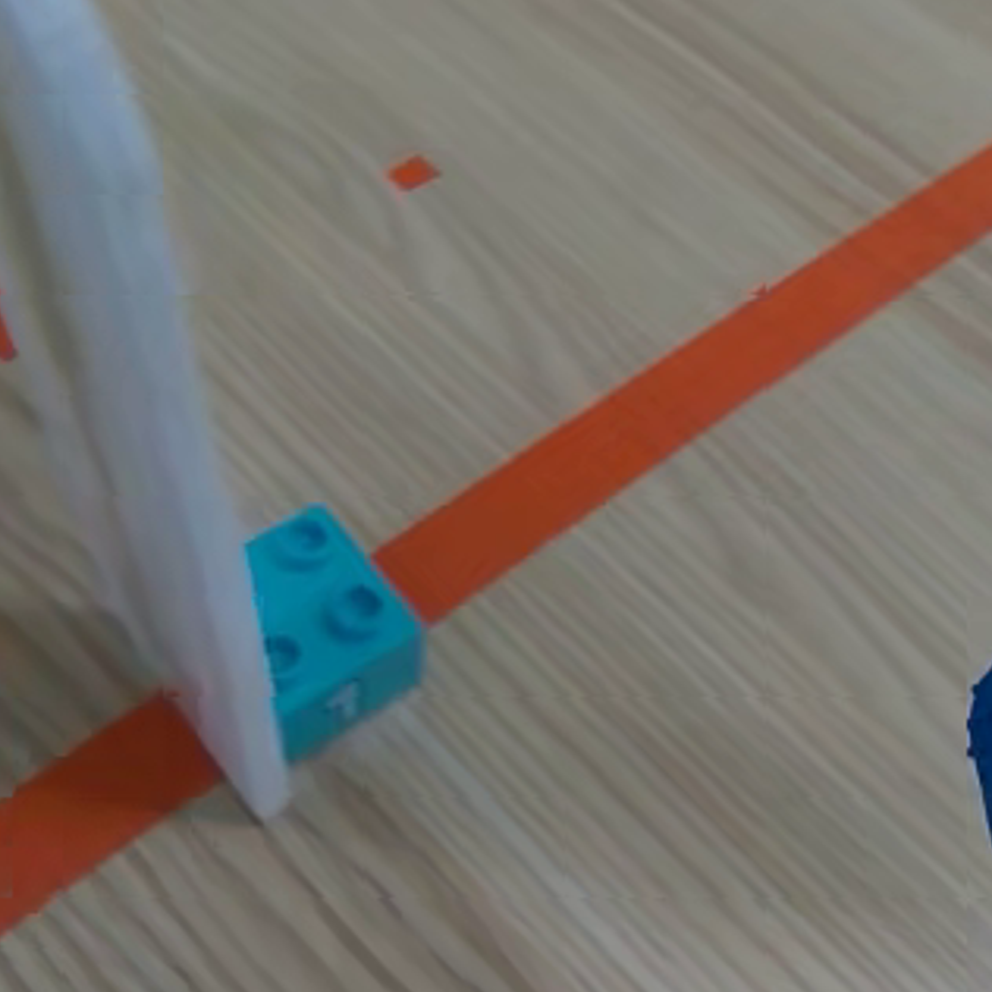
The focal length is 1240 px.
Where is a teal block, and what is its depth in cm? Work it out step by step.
Position in the image: (346, 638)
Endpoints: (254, 538), (369, 714)
Span in the image = sqrt((369 - 254)^2 + (714 - 538)^2) = 210 px
Actual span: about 3.5 cm
Distance = focal length * actual span / span in the image = 1240 * 3.5 / 210 = 20.7 cm
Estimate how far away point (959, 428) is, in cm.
25.6
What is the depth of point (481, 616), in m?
0.226
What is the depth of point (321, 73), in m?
0.289
